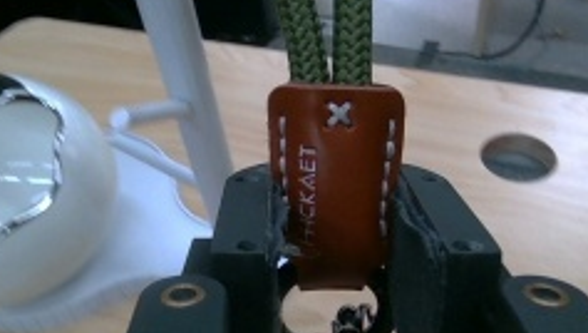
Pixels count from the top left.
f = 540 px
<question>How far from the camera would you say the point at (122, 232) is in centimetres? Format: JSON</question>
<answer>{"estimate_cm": 34.4}</answer>
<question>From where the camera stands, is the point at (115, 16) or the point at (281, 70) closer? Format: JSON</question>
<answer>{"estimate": "point at (281, 70)"}</answer>
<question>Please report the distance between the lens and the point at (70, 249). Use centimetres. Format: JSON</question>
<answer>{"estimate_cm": 28.2}</answer>
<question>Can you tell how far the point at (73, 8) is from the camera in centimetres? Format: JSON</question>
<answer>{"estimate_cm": 120.1}</answer>
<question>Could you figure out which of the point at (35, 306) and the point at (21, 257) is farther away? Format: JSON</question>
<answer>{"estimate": "point at (35, 306)"}</answer>
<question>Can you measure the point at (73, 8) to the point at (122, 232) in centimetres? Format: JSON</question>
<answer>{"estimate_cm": 101.6}</answer>
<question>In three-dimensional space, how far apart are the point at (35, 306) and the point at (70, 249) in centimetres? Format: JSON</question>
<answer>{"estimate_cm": 5.5}</answer>
